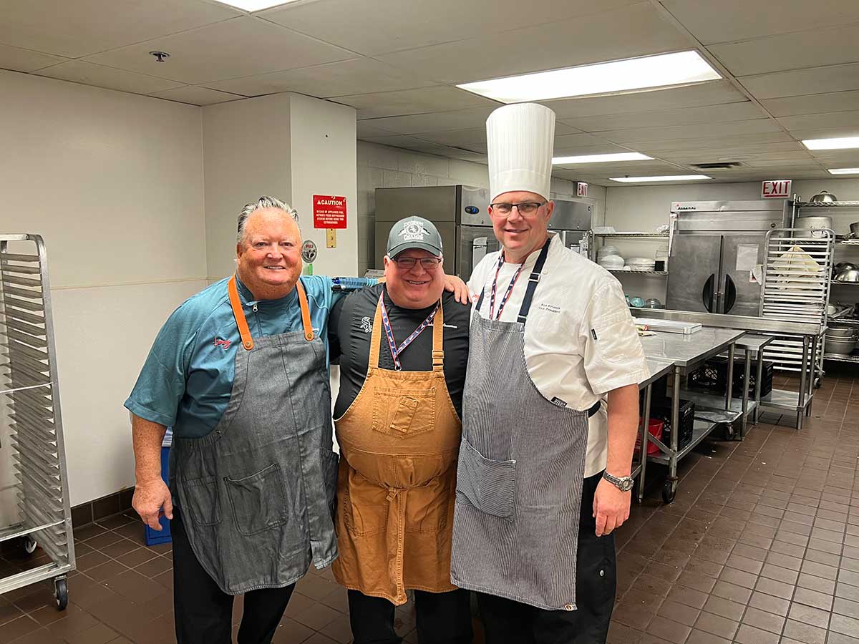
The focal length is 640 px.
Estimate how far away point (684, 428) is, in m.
4.031
